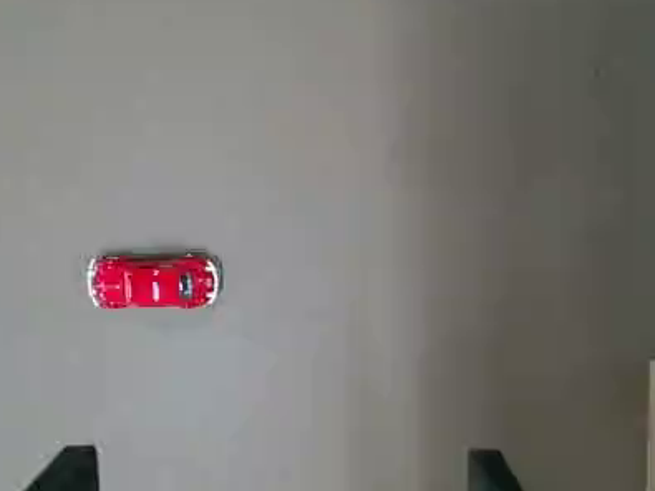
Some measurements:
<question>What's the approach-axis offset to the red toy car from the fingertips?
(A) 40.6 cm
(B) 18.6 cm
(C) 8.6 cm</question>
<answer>A</answer>
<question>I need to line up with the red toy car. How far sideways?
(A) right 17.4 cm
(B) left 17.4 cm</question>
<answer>B</answer>
